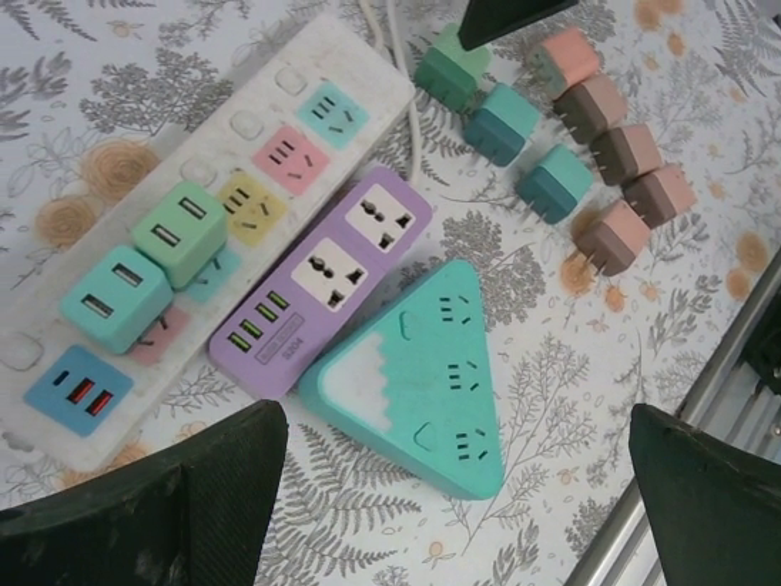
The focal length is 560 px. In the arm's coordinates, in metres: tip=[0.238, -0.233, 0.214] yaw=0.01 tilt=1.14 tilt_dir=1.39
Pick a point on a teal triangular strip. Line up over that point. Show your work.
Teal triangular strip: at (429, 377)
Where the gripper would land: (328, 446)
Gap right in the picture ~ 0.050 m
Gap up in the picture ~ 0.040 m
Picture right, in the arm's axes = (cos(yaw), sin(yaw)) = (cos(0.01), sin(0.01)) = (1.000, 0.010)
Picture up, in the arm's axes = (-sin(yaw), cos(yaw)) = (-0.010, 1.000)
Move = gap right * picture right + gap up * picture up = 0.050 * (1.000, 0.010) + 0.040 * (-0.010, 1.000) = (0.050, 0.041) m
Goal = tip + move = (0.238, -0.233) + (0.050, 0.041) = (0.288, -0.192) m
Length of the move = sqrt(0.050**2 + 0.041**2) = 0.065 m
Lined up already (within 0.02 m)? 0.065 >= 0.02, so no
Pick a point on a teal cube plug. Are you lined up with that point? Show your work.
Teal cube plug: at (113, 298)
Where the gripper would land: (328, 446)
Gap right in the picture ~ -0.108 m
Gap up in the picture ~ 0.057 m
Picture right, in the arm's axes = (cos(yaw), sin(yaw)) = (cos(0.01), sin(0.01)) = (1.000, 0.010)
Picture up, in the arm's axes = (-sin(yaw), cos(yaw)) = (-0.010, 1.000)
Move = gap right * picture right + gap up * picture up = -0.108 * (1.000, 0.010) + 0.057 * (-0.010, 1.000) = (-0.109, 0.056) m
Goal = tip + move = (0.238, -0.233) + (-0.109, 0.056) = (0.129, -0.177) m
Length of the move = sqrt((-0.109)**2 + 0.056**2) = 0.123 m
Lined up (within 0.02 m)? 0.123 >= 0.02, so no
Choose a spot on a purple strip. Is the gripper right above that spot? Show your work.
Purple strip: at (321, 278)
Where the gripper would land: (328, 446)
Gap right in the picture ~ -0.015 m
Gap up in the picture ~ 0.094 m
Picture right, in the arm's axes = (cos(yaw), sin(yaw)) = (cos(0.01), sin(0.01)) = (1.000, 0.010)
Picture up, in the arm's axes = (-sin(yaw), cos(yaw)) = (-0.010, 1.000)
Move = gap right * picture right + gap up * picture up = -0.015 * (1.000, 0.010) + 0.094 * (-0.010, 1.000) = (-0.016, 0.094) m
Goal = tip + move = (0.238, -0.233) + (-0.016, 0.094) = (0.222, -0.139) m
Length of the move = sqrt((-0.016)**2 + 0.094**2) = 0.095 m
Lined up (within 0.02 m)? 0.095 >= 0.02, so no
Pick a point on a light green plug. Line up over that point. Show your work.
Light green plug: at (178, 233)
Where the gripper would land: (328, 446)
Gap right in the picture ~ -0.086 m
Gap up in the picture ~ 0.091 m
Picture right, in the arm's axes = (cos(yaw), sin(yaw)) = (cos(0.01), sin(0.01)) = (1.000, 0.010)
Picture up, in the arm's axes = (-sin(yaw), cos(yaw)) = (-0.010, 1.000)
Move = gap right * picture right + gap up * picture up = -0.086 * (1.000, 0.010) + 0.091 * (-0.010, 1.000) = (-0.087, 0.090) m
Goal = tip + move = (0.238, -0.233) + (-0.087, 0.090) = (0.151, -0.143) m
Length of the move = sqrt((-0.087)**2 + 0.090**2) = 0.125 m
Lined up already (within 0.02 m)? 0.125 >= 0.02, so no
